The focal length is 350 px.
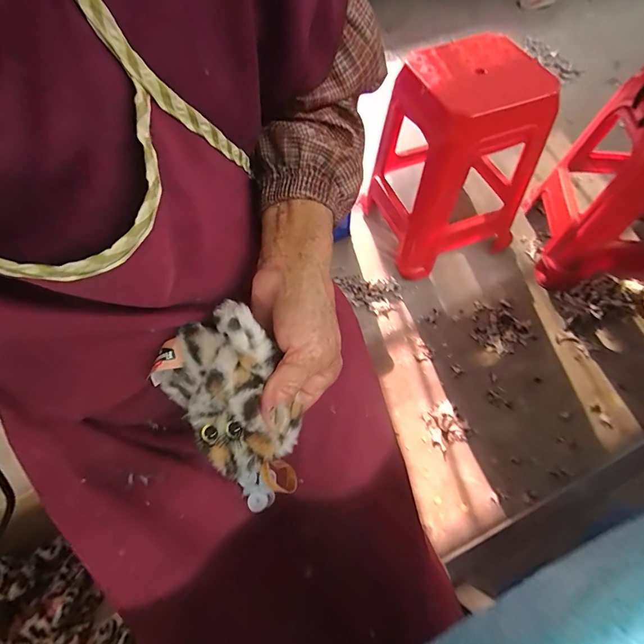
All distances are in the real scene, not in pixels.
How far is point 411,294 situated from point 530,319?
1.143ft

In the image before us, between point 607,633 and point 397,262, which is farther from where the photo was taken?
point 397,262

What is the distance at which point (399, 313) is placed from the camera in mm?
1080

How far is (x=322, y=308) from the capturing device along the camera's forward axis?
8.89 inches

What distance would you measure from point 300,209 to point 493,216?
3.065ft

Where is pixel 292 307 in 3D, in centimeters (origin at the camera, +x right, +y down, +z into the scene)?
(-1.9, -0.9, 22.3)

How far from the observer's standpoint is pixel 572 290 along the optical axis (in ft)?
3.463

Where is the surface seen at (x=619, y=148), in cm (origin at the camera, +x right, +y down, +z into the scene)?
(87.1, -50.8, 103.1)

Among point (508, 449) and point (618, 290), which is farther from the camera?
point (618, 290)

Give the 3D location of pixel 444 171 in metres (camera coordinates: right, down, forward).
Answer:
(0.304, -0.372, 0.872)

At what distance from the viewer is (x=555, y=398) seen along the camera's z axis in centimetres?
93.8

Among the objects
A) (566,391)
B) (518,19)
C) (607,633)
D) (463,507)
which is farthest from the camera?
(518,19)

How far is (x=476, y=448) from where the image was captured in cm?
89.0

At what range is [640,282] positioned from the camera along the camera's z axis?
1092 millimetres

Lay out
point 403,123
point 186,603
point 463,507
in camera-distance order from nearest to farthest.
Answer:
point 186,603 < point 463,507 < point 403,123

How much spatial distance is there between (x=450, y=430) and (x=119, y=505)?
2.637 ft

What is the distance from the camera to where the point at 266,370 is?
231mm

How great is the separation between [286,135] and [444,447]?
850 mm

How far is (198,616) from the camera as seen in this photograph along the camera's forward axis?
28.6cm

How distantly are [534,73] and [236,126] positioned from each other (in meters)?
0.947

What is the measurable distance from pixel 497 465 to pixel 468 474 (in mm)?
78

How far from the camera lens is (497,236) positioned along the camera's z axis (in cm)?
113.0

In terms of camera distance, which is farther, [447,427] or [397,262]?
[397,262]
